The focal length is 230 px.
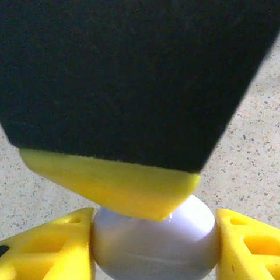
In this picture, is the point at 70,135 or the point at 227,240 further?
the point at 227,240

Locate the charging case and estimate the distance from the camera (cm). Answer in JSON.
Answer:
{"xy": [159, 254], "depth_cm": 7.0}

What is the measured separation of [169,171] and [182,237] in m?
0.039

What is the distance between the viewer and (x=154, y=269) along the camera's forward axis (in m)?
0.071

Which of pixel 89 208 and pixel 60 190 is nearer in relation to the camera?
pixel 89 208

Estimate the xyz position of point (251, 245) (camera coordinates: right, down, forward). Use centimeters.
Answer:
(3.3, 3.2, 6.5)

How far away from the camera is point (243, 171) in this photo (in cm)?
23.9

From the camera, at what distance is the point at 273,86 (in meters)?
0.254

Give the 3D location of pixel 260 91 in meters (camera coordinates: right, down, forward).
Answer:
(0.141, -0.056, 0.257)

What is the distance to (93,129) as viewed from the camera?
0.039 meters

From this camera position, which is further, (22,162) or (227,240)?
(22,162)

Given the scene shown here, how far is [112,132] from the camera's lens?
3.8 centimetres

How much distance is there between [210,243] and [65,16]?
7.2cm

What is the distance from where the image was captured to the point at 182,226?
0.229 feet

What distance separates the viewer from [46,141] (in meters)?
0.043

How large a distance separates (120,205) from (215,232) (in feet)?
0.131

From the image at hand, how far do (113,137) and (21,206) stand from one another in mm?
323

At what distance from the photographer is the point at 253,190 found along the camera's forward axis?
23.1cm
